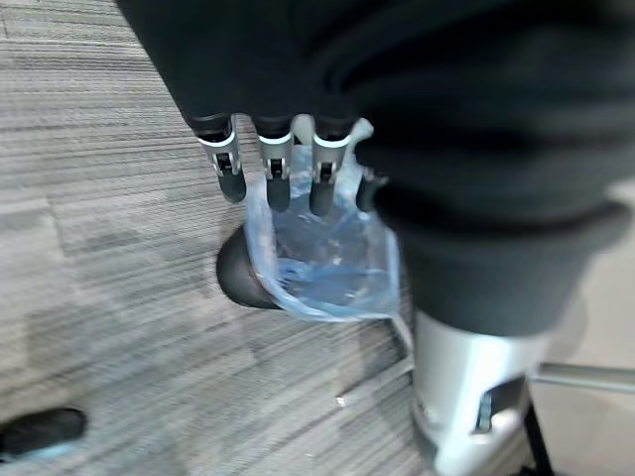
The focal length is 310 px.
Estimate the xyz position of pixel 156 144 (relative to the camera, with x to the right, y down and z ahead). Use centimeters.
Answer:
(-31.2, -20.8, 57.6)

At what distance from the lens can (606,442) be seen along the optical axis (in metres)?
0.897

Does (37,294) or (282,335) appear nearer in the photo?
(37,294)

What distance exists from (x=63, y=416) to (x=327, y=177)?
566 mm

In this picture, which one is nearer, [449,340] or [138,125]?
[449,340]

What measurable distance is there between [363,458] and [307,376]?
24.6cm

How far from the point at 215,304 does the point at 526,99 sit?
612 millimetres

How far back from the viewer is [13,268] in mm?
459

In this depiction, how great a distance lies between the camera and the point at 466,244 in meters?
0.060

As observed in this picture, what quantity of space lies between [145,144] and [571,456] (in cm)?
148.5

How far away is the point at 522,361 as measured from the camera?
7.4 centimetres

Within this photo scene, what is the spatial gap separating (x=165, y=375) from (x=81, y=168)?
0.376 meters

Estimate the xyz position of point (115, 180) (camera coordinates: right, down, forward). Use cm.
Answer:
(-36.2, -13.1, 53.7)

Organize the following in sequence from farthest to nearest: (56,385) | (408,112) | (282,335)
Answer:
(282,335) > (56,385) > (408,112)

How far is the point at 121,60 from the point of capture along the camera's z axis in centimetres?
56.5

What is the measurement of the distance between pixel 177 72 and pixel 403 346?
835 millimetres

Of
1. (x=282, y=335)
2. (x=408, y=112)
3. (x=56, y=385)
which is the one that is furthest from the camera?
(x=282, y=335)

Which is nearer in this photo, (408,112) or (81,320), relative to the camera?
(408,112)

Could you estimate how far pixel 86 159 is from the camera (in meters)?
0.521

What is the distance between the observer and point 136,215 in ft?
1.793

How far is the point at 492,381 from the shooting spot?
7.7 centimetres

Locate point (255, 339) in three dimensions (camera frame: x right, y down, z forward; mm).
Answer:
(-141, 169, 628)

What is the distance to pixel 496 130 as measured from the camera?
1.96 inches
